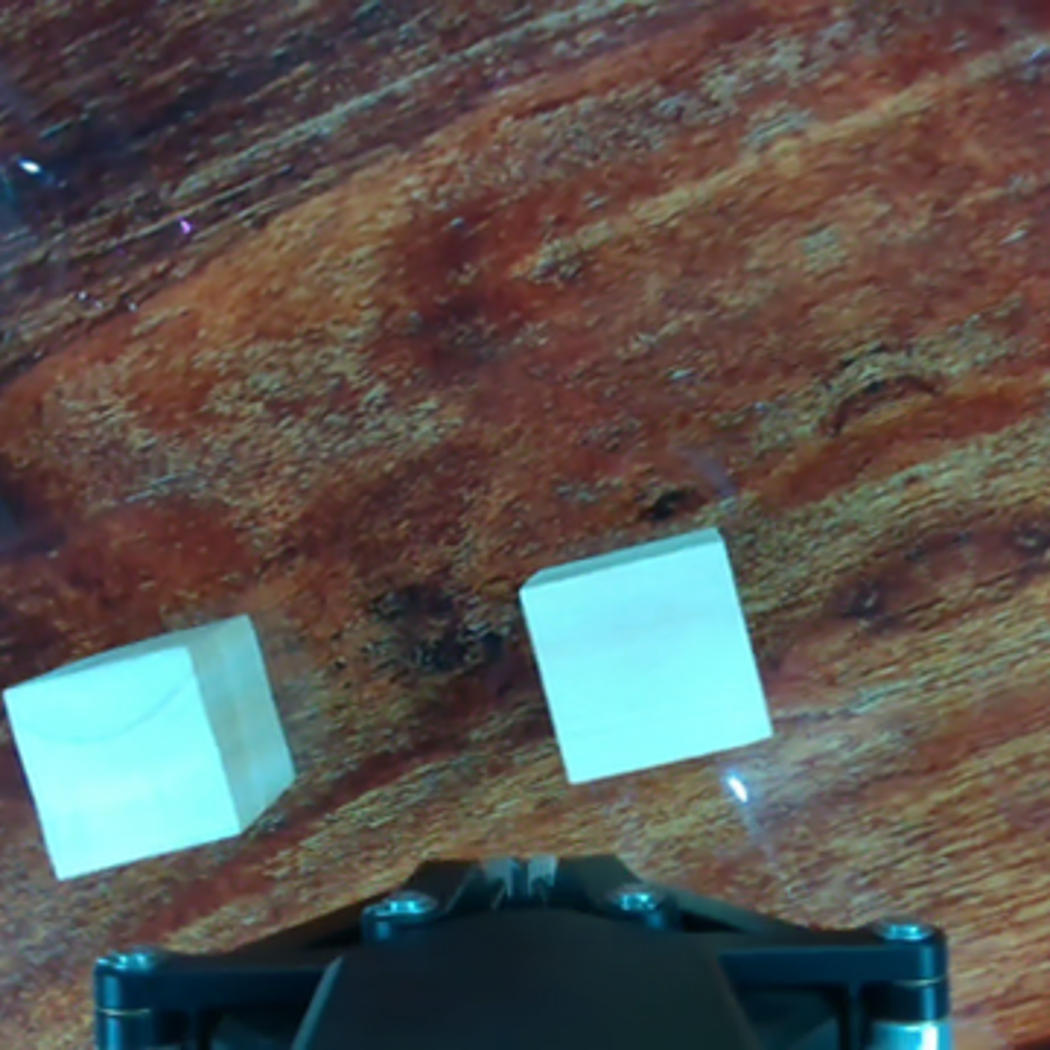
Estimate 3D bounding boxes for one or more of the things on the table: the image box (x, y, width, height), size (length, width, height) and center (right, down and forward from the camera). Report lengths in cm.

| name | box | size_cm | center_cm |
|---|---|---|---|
| white wooden cube | [6, 615, 289, 263] | [6.3, 6.0, 6.1] | [-11.3, 6.5, 41.4] |

